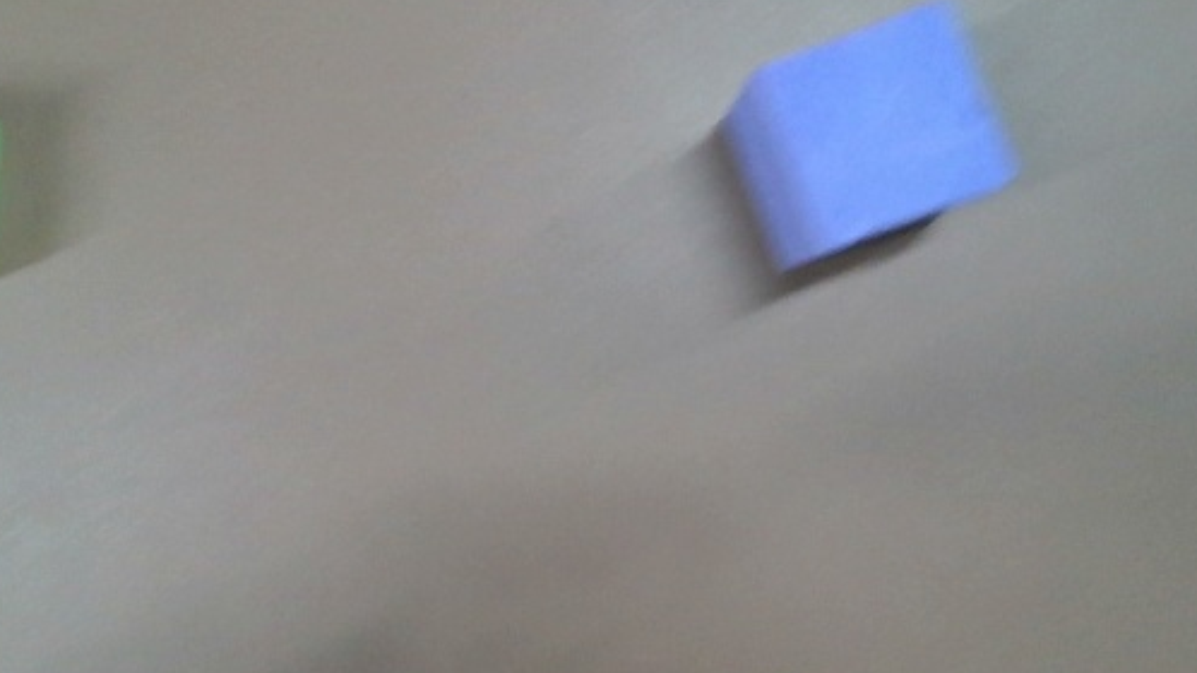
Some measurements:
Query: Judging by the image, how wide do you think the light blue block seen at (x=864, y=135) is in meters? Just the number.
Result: 0.076
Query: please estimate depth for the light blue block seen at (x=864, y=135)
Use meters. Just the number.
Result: 0.272
